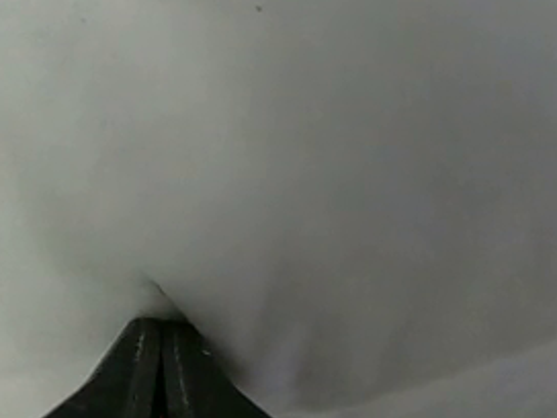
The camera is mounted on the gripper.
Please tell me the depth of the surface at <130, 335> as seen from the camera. 12.9 cm, roughly.
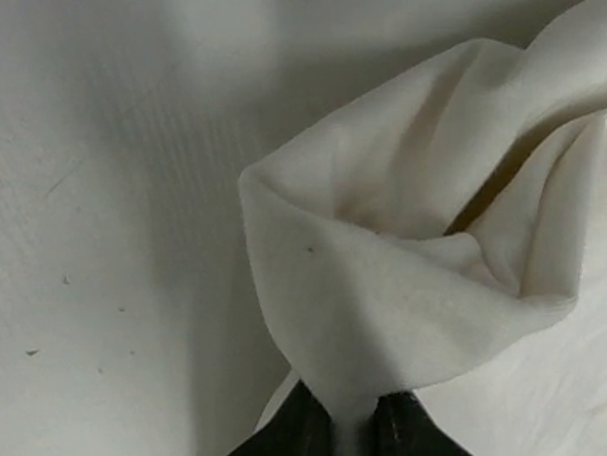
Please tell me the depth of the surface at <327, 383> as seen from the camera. 11.5 cm, roughly.
